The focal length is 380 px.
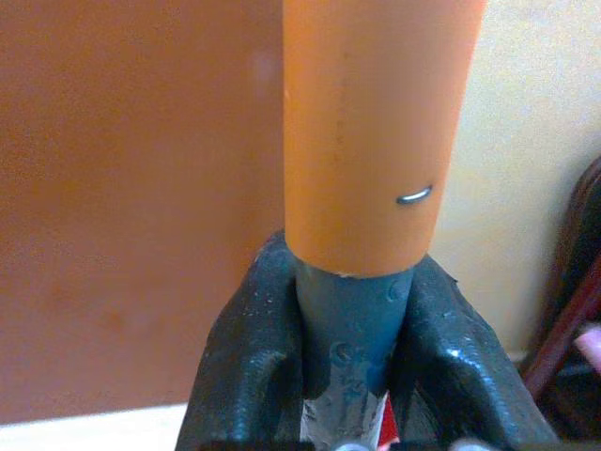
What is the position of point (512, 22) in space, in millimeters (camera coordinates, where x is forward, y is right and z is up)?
(526, 291, 284)

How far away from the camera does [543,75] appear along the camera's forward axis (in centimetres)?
58.2

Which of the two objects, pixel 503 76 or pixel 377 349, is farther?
pixel 503 76

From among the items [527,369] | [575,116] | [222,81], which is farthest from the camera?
[527,369]

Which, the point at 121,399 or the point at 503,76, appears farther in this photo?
the point at 121,399

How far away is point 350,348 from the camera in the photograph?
67mm

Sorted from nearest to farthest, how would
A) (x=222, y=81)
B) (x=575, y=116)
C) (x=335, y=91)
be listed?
(x=335, y=91), (x=222, y=81), (x=575, y=116)

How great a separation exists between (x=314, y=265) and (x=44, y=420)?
107.3 cm

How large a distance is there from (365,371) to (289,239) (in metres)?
0.029

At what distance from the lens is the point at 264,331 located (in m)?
0.062

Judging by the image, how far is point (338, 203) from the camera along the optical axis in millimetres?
56

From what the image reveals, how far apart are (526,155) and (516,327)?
1.488 feet

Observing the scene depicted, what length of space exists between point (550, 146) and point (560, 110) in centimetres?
6.5

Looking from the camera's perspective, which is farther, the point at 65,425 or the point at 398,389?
the point at 65,425

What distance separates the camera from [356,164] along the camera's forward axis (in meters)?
0.055

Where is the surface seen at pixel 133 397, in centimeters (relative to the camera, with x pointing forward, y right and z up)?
(86.0, -38.3, -38.8)

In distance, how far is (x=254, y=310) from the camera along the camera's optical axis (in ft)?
0.215

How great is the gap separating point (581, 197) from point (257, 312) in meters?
0.758

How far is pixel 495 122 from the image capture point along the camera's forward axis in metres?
0.618

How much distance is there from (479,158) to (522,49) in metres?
0.176

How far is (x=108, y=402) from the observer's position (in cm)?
85.6

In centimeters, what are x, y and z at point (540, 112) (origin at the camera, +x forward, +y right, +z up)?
(62.0, 38.8, 18.7)

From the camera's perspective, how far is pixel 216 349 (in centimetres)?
6.2
